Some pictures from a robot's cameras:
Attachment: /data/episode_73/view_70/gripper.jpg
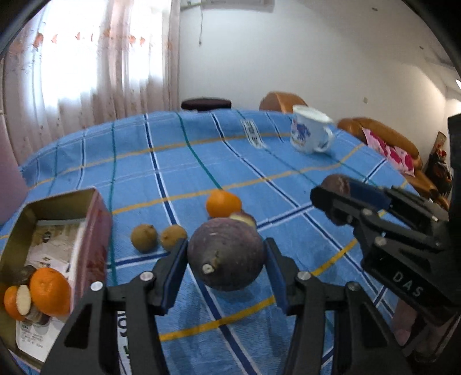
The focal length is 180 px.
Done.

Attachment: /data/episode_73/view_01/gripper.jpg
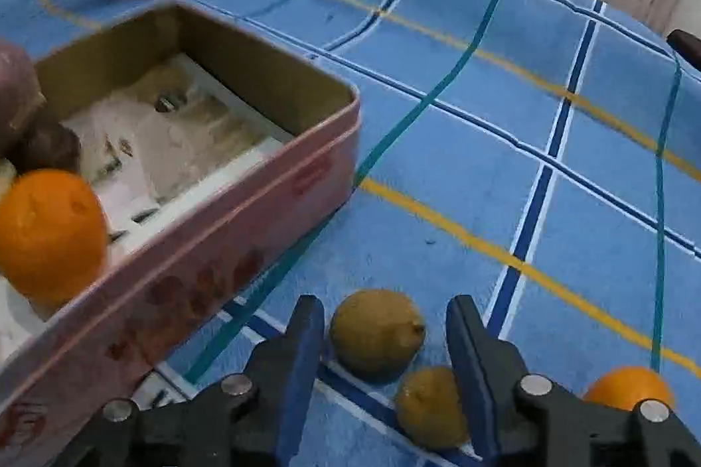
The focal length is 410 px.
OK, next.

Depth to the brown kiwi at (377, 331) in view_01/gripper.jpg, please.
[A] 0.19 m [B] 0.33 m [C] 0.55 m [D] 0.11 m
[D]
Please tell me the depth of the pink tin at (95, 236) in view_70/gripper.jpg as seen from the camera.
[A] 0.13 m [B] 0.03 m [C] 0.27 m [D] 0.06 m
[A]
